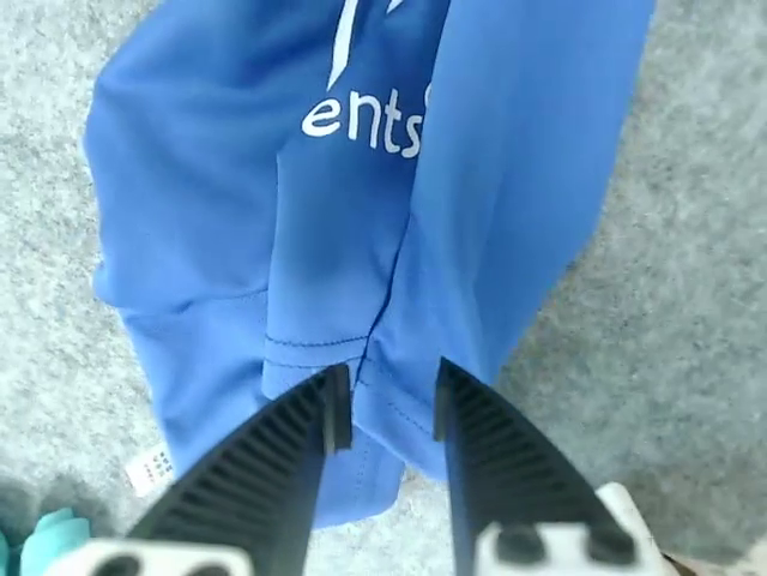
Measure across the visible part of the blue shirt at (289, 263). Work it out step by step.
Actual size ≈ 15.1 cm
Endpoints: (102, 263), (567, 263)
Size in pixels = 567 - 102 = 465 px
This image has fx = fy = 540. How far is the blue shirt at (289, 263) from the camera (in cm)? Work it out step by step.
Depth = focal length · actual size / size in pixels = 540 · 15.1 / 465 = 17.5 cm
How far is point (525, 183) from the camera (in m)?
0.17
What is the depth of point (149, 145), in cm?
16.9
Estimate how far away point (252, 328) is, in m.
0.19
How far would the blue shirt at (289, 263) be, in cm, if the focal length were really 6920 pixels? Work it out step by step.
Depth = focal length · actual size / size in pixels = 6920 · 15.1 / 465 = 224.7 cm
